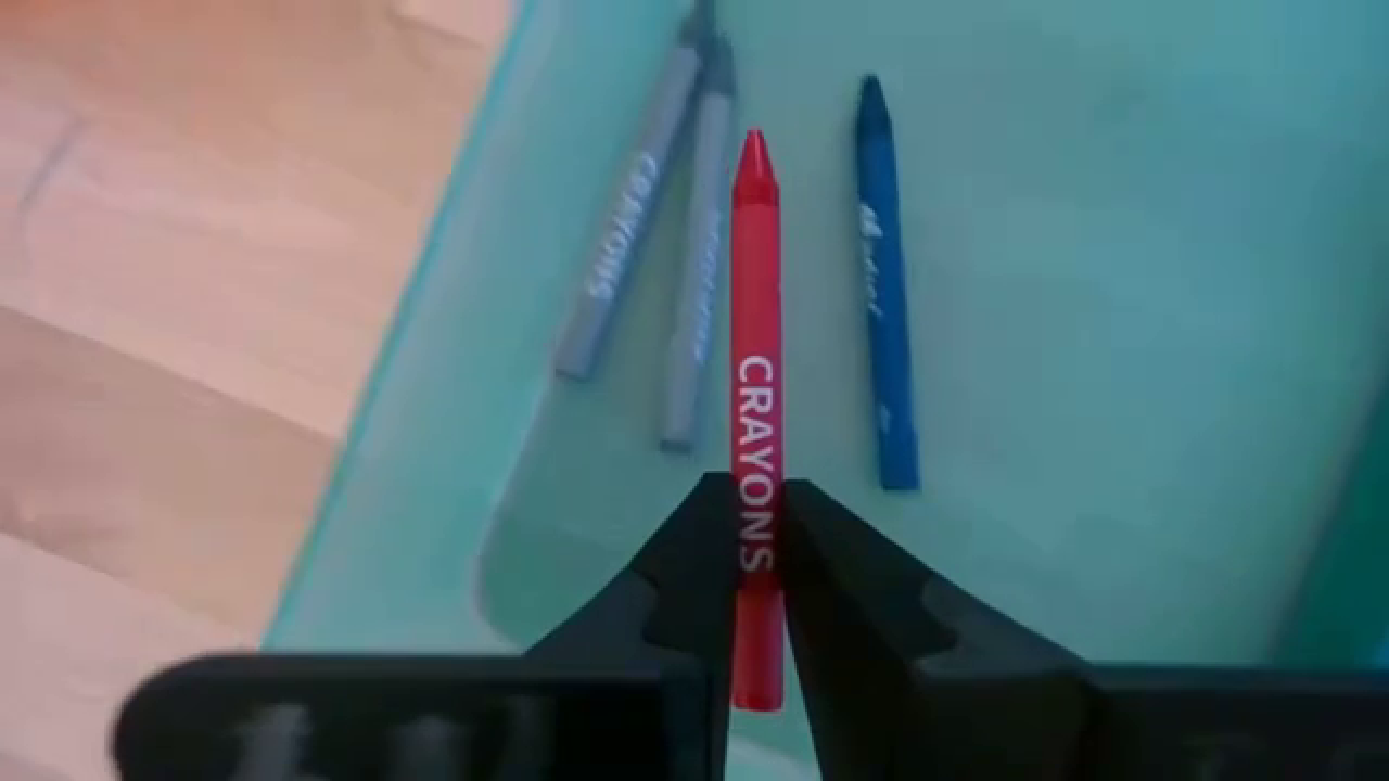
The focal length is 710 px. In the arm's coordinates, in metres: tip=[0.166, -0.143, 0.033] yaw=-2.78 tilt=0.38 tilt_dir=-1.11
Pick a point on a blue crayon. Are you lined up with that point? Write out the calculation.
Blue crayon: at (882, 283)
Going straight down, the gripper lands at: (751, 472)
Offset right in the image ≈ 0.029 m
Offset up in the image ≈ 0.042 m
Image right, in the arm's axes = (cos(yaw), sin(yaw)) = (cos(-2.78), sin(-2.78)) = (-0.935, -0.354)
Image up, in the arm's axes = (-sin(yaw), cos(yaw)) = (0.354, -0.935)
Move = offset right × image right + offset up × image up = 0.029 × (-0.935, -0.354) + 0.042 × (0.354, -0.935) = (-0.012, -0.050) m
Target = tip + move = (0.166, -0.143) + (-0.012, -0.050) = (0.154, -0.193) m
Distance to move = √((-0.012)² + (-0.050)²) = 0.051 m
Lined up (within 0.02 m)? 0.051 ≥ 0.02, so no
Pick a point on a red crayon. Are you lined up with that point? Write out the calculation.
Red crayon: at (752, 326)
Going straight down, the gripper lands at: (751, 472)
Offset right in the image ≈ -0.002 m
Offset up in the image ≈ 0.026 m
Image right, in the arm's axes = (cos(yaw), sin(yaw)) = (cos(-2.78), sin(-2.78)) = (-0.935, -0.354)
Image up, in the arm's axes = (-sin(yaw), cos(yaw)) = (0.354, -0.935)
Move = offset right × image right + offset up × image up = -0.002 × (-0.935, -0.354) + 0.026 × (0.354, -0.935) = (0.011, -0.024) m
Target = tip + move = (0.166, -0.143) + (0.011, -0.024) = (0.177, -0.167) m
Distance to move = √(0.011² + (-0.024)²) = 0.026 m
Lined up (within 0.02 m)? 0.026 ≥ 0.02, so no
